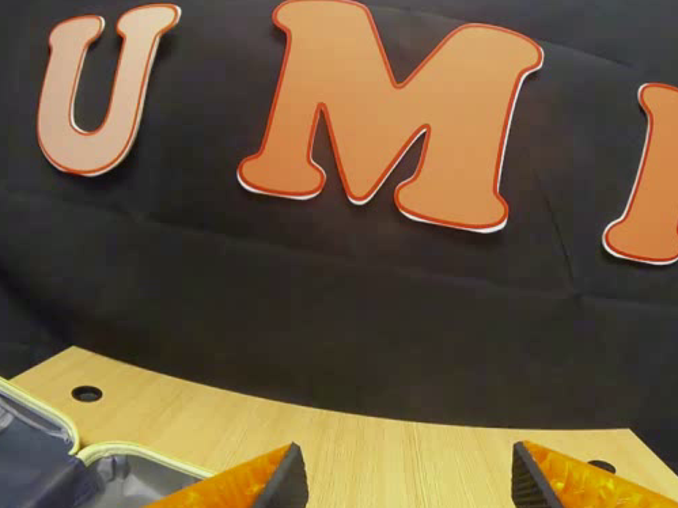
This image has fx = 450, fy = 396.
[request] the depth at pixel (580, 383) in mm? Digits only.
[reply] 585
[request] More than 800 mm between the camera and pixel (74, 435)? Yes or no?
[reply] No.
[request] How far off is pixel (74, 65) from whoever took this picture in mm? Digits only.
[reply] 570
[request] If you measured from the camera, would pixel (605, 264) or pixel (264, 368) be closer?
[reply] pixel (605, 264)
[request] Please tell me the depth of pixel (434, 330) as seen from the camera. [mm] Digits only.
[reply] 590
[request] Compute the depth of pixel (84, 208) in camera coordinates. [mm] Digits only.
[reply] 617
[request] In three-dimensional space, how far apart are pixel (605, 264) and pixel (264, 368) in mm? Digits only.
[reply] 537
